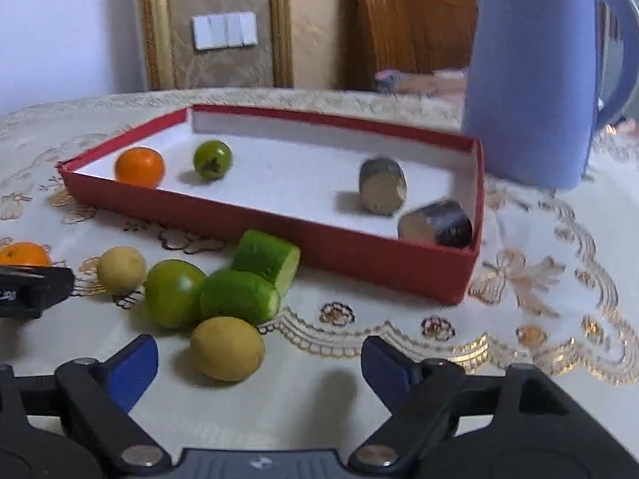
If something is placed just left of the yellow fruit at (x=227, y=349) in the picture, is it on the side of the yellow fruit at (x=227, y=349) that faces the blue kettle? No.
Counting pixel columns from the left edge, does the yellow fruit at (x=227, y=349) sit in a higher-numbered column than the blue kettle? No.
Would the blue kettle have a smaller row number than the yellow fruit at (x=227, y=349) in an image array where row 0 is the top? Yes.
